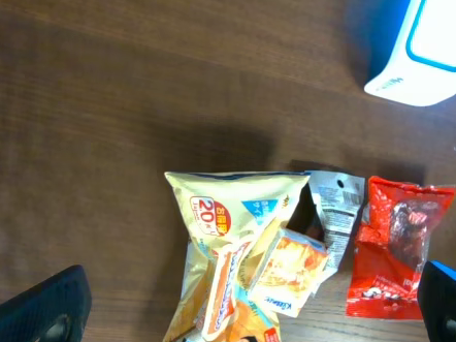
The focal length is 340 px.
The yellow snack bag seen at [236, 206] to the right of the gripper? Answer yes or no.
no
Horizontal direction for moving the yellow snack bag seen at [236, 206] to the white barcode scanner? (left/right)
right
If the gripper were moved 0.1 metres forward, would its fingertips pass beyond the yellow snack bag seen at [236, 206]? Answer yes or no.
no
